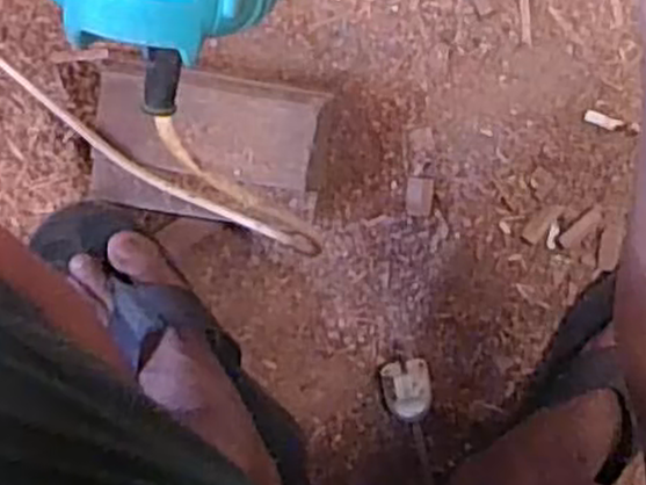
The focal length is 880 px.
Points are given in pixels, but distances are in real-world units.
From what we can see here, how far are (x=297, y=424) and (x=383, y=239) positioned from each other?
6.49 inches

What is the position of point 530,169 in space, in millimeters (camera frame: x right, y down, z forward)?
(169, -58, 694)

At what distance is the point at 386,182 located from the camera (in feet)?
2.30

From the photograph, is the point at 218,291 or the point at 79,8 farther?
the point at 218,291

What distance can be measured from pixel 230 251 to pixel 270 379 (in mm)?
109

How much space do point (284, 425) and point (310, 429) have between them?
0.02m

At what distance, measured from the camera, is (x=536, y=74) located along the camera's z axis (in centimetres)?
68.2

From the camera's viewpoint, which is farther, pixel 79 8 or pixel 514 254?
pixel 514 254

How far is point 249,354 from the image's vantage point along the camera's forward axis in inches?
28.85

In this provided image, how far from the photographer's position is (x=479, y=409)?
730 mm

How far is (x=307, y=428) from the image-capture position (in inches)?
29.16

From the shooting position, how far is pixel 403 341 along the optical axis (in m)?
0.72

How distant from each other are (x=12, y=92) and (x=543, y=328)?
0.46 metres

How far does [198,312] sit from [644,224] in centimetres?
40.7

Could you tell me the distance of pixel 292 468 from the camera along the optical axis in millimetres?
746

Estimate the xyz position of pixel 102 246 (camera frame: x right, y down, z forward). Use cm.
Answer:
(-15.8, 0.1, 67.8)

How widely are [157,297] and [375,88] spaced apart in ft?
0.74

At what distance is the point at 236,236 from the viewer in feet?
2.35

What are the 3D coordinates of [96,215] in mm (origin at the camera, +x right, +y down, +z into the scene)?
(-164, -22, 682)

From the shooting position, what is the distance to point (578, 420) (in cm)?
64.2
